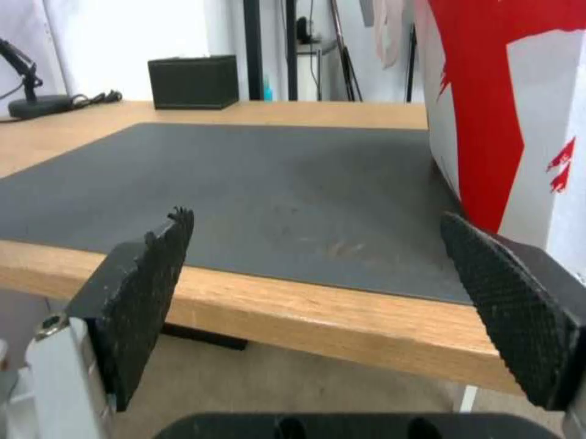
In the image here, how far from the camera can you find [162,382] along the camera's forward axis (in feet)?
3.862

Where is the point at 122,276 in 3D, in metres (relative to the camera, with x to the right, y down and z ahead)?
(-0.047, 0.012, 0.081)

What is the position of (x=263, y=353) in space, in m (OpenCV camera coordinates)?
(-0.130, 0.424, 1.241)

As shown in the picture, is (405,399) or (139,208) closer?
(139,208)

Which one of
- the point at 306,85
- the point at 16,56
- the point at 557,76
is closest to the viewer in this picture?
the point at 557,76

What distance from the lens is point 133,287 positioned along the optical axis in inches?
3.25

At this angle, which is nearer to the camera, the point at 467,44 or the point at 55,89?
the point at 467,44

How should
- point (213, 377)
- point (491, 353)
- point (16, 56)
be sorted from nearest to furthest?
point (491, 353)
point (16, 56)
point (213, 377)

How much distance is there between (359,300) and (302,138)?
13.68 inches

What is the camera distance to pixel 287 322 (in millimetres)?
228

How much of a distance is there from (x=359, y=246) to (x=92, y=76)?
1.074 m

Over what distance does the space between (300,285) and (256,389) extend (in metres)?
1.000

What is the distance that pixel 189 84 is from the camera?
77.0cm

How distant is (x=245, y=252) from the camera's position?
11.02 inches

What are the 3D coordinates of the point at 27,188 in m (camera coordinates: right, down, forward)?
(-0.367, -0.031, 0.405)

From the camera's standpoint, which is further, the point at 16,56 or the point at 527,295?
the point at 16,56

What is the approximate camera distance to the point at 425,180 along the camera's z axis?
38.2 centimetres

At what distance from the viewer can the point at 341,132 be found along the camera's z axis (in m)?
0.560

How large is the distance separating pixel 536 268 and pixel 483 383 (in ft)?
0.530

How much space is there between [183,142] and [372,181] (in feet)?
1.152

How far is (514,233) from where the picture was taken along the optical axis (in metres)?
0.211

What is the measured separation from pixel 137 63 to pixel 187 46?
0.614 feet

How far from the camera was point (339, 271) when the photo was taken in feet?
0.838
